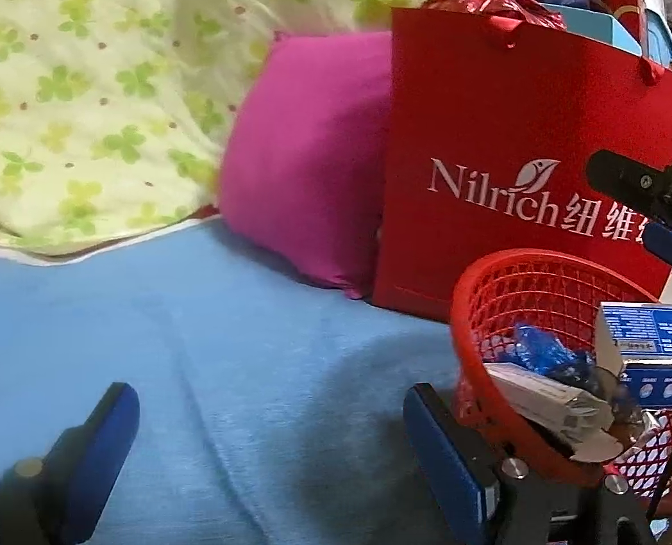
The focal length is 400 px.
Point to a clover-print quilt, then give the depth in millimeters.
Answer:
(77,68), 660 millimeters

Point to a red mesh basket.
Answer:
(526,279)

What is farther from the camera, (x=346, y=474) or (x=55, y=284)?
(x=55, y=284)

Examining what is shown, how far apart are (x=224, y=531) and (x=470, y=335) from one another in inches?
8.03

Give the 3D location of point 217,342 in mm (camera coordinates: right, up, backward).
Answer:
(-122, -73, -391)

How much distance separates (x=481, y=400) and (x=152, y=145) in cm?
82.4

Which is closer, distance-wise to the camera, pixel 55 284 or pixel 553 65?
pixel 553 65

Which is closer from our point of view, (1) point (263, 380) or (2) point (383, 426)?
(2) point (383, 426)

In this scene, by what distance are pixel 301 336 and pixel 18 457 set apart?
0.31 meters

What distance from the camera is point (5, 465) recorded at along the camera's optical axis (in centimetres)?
22.5

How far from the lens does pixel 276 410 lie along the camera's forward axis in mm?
319

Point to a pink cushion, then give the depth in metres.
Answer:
(308, 151), 0.455 metres

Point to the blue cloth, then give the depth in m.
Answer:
[142,324], 0.413 m

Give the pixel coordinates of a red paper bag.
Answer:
(526, 151)

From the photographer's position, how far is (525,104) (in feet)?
0.88

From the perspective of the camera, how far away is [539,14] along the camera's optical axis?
0.41 metres

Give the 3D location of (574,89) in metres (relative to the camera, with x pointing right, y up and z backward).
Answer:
(0.191, 0.138, -0.239)

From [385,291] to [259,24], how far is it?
565 mm

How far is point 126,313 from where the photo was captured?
43.3 cm

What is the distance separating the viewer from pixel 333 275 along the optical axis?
1.579 feet

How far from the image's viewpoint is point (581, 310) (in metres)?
0.30

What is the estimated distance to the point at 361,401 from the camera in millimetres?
337

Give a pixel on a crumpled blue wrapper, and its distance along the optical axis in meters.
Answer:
[546,353], 0.245 meters
